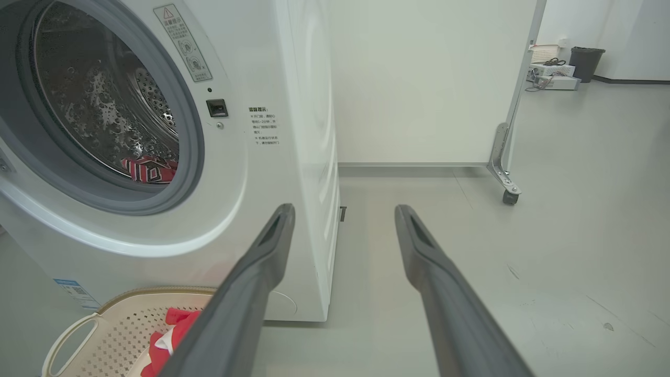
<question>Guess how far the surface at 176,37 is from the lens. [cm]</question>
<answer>around 25.2 cm</answer>
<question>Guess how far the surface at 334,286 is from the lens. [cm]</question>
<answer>around 61.1 cm</answer>
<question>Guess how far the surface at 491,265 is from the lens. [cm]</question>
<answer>around 63.4 cm</answer>
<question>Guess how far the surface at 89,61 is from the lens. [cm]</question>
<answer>around 53.9 cm</answer>
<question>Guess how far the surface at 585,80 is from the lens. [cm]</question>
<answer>around 208.9 cm</answer>
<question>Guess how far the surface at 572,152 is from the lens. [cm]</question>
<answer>around 109.2 cm</answer>
